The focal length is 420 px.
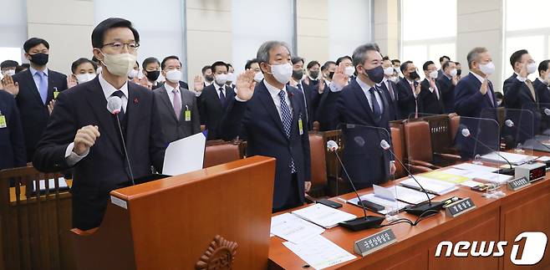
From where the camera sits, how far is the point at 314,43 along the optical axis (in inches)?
360

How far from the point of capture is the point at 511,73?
845cm

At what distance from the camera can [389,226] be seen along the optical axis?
181 cm

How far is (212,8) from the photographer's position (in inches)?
303

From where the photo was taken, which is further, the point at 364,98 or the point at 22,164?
the point at 22,164

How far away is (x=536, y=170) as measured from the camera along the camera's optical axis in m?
2.50

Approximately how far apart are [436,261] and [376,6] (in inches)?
376

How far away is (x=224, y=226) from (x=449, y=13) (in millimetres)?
9738

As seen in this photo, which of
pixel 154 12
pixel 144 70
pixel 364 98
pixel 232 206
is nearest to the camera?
pixel 232 206

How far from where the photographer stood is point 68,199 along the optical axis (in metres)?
2.33

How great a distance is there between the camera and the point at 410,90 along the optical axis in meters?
5.82

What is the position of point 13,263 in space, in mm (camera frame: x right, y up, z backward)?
(-1342, -661, -2152)

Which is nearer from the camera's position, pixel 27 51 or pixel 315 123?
pixel 27 51

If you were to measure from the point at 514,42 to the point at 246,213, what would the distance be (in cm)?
892

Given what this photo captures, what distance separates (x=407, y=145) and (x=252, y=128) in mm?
1622

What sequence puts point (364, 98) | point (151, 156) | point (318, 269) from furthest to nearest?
point (364, 98) > point (151, 156) > point (318, 269)

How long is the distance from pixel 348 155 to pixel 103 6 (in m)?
5.67

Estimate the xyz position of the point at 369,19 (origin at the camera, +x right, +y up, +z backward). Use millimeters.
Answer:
(2368, 2905, -10547)

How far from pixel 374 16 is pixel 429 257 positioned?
31.4 ft

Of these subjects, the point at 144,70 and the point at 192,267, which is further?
the point at 144,70

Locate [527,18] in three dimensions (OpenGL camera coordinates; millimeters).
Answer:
(4928, 2265, -8164)

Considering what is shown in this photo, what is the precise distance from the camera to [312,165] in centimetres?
296

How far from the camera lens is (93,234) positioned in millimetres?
1071
